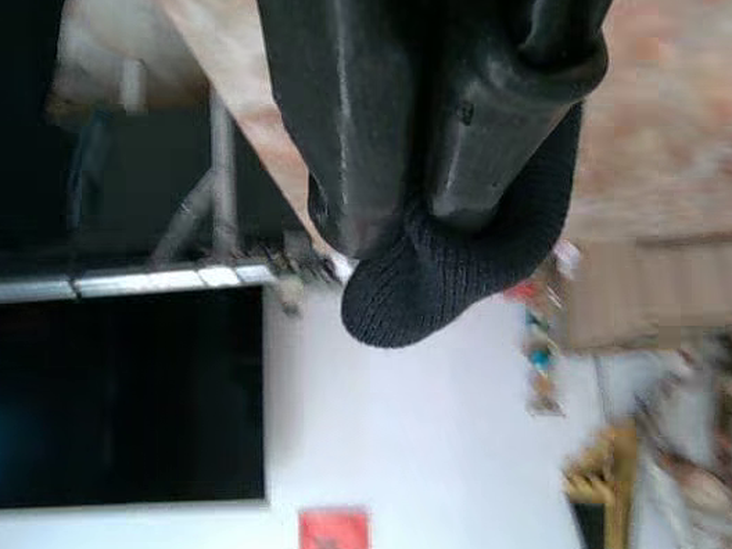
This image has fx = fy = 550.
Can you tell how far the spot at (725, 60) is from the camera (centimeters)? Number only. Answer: 37.6
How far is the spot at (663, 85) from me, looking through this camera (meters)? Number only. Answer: 0.408
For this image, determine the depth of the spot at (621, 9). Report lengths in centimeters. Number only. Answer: 32.2
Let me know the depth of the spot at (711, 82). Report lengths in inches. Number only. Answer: 15.9
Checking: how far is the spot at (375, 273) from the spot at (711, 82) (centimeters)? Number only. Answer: 42.9
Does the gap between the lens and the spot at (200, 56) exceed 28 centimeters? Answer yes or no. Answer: yes
